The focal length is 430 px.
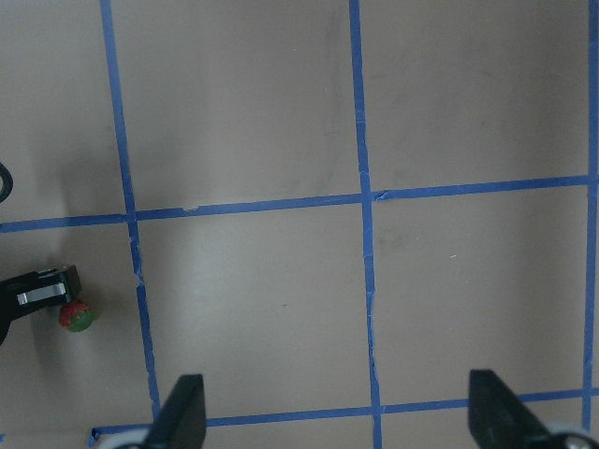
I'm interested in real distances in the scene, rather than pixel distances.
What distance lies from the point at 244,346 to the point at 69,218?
0.748 ft

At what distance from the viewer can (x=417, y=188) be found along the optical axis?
0.451m

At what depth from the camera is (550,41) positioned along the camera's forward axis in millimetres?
431

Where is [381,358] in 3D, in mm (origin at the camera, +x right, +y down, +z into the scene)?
(88, 146, 477)

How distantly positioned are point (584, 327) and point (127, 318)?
19.57 inches

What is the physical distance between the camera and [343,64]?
17.03 inches

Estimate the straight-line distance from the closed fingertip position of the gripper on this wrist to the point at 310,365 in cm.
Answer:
33.1

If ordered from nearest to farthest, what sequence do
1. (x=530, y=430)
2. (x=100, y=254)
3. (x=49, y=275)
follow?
(x=530, y=430) → (x=49, y=275) → (x=100, y=254)

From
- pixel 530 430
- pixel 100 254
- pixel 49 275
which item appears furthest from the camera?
pixel 100 254

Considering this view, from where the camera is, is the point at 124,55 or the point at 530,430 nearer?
the point at 530,430

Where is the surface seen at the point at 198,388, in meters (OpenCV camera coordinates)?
(-0.033, 0.052, 0.139)

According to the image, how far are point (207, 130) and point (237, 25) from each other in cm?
10.6

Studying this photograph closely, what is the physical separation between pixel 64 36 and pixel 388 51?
32.1 cm

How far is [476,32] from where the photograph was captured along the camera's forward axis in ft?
1.408

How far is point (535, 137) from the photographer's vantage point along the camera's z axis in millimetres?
444

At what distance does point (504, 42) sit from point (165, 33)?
1.105 feet

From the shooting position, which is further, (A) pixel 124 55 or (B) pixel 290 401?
(B) pixel 290 401

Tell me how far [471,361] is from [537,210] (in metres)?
0.179

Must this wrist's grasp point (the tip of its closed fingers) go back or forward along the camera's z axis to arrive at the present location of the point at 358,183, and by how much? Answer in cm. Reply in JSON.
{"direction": "forward", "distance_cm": 28.9}

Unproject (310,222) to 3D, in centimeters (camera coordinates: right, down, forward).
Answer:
(1.0, -0.4, 45.5)

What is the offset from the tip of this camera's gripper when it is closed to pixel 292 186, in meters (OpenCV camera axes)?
(-0.021, -0.098, 0.289)

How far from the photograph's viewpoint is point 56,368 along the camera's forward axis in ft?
1.553

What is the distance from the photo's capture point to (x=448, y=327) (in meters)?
0.473

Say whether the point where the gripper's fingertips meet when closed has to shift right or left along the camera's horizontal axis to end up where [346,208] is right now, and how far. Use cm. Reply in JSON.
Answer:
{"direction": "right", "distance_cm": 3.6}

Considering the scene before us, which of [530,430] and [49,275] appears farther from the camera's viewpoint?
[49,275]

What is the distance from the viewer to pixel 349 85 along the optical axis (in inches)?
17.15

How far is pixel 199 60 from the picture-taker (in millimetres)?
431
